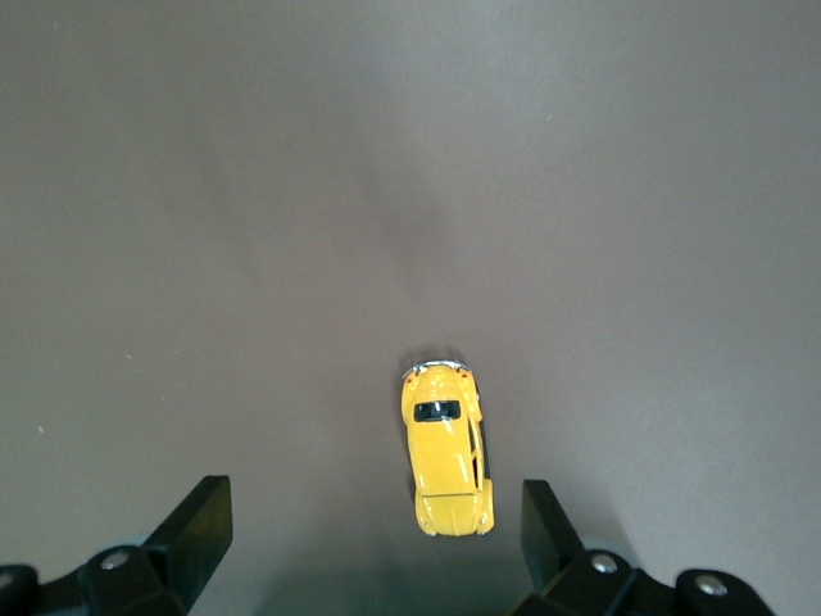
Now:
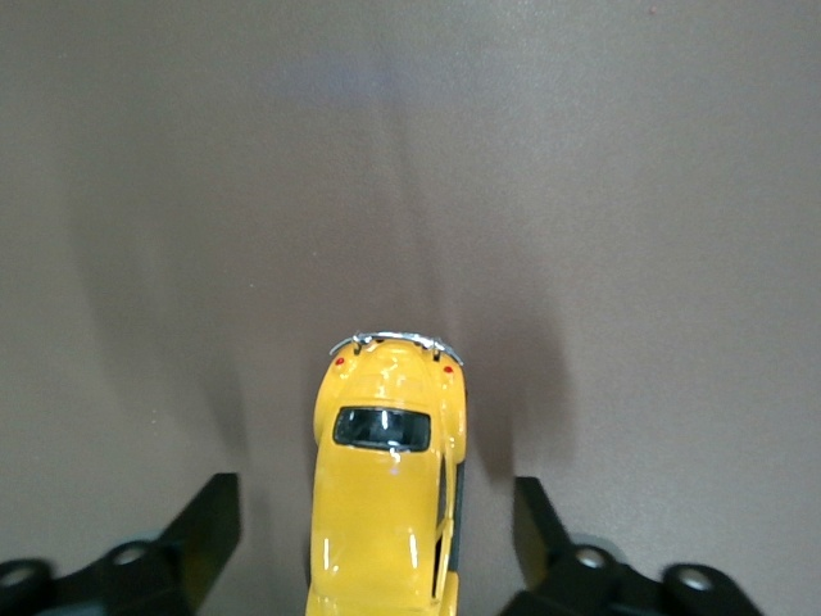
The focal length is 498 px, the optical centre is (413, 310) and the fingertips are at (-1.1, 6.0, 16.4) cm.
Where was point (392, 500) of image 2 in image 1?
[448, 444]
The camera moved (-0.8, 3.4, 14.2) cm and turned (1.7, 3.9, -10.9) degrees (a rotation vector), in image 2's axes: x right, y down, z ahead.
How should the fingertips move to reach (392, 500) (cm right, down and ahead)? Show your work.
In image 1: (448, 444)
Lens distortion: small
Corrected for the turn = (448, 444) rotated by (-1.7, -3.9, 10.9) degrees = (387, 461)
Disparity in y = 461 - 500 = -39 px
Pixels from centre = 461 - 310 = 151 px
Depth = (focal length * move down - pixels from centre * move ahead) / disparity = (498 * 3.4 - 151 * 14.2) / (-39) = (1693.2 - 2144.2) / (-39) = -451 / (-39) = 11.6 cm
Right of the camera = (x - centre x) * depth / focal length = (392 - 413) * 11.6 / 498 = -0.5 cm
Down from the camera = (y - centre y) * depth / focal length = (500 - 310) * 11.6 / 498 = 4.4 cm
From the fingertips = (right, down, depth) - fingertips = (-0.5, 4.4, 11.6) - (-1.1, 6.0, 16.4) = (0.6, -1.6, -4.8) cm
Between the fingers? no
